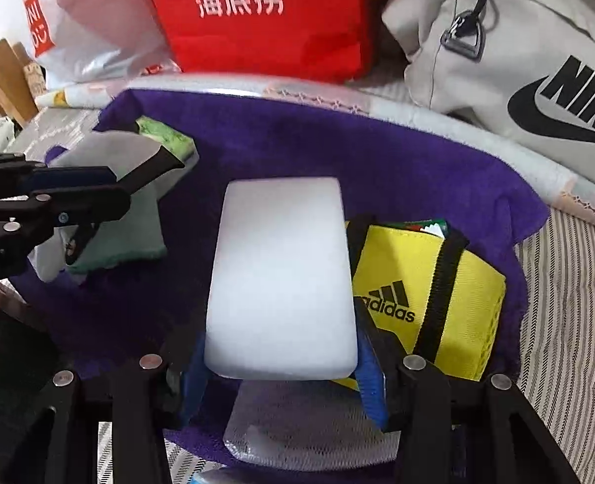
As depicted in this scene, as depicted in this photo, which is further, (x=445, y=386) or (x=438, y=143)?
(x=438, y=143)

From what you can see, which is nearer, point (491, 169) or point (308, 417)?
point (308, 417)

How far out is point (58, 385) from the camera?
0.056 metres

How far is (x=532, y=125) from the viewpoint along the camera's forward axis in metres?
0.164

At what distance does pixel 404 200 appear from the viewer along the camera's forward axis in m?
0.186

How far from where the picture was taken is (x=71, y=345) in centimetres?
13.4

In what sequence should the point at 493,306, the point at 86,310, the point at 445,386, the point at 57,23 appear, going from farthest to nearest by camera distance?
1. the point at 57,23
2. the point at 86,310
3. the point at 493,306
4. the point at 445,386

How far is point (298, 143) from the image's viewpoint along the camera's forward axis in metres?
0.209

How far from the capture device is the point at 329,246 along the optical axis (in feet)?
0.348

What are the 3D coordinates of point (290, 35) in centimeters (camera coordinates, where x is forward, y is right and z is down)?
(22.7, -0.4, -18.3)

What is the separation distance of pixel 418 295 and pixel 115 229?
16.9cm

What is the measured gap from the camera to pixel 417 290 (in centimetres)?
12.3

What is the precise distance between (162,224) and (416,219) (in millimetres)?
168

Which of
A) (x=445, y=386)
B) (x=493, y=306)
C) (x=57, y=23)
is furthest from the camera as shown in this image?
(x=57, y=23)

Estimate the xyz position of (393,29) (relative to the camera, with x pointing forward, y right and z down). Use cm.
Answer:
(19.9, 8.2, -17.4)

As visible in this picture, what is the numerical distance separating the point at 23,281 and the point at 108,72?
26.8 centimetres

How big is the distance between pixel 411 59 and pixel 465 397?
25.5cm

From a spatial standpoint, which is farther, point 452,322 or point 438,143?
point 438,143

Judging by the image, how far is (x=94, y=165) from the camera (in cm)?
14.3

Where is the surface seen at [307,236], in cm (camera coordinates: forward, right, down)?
(10.9, 0.4, -0.2)

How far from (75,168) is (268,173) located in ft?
0.423

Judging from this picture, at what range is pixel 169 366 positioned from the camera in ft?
0.244

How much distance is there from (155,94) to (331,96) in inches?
6.22
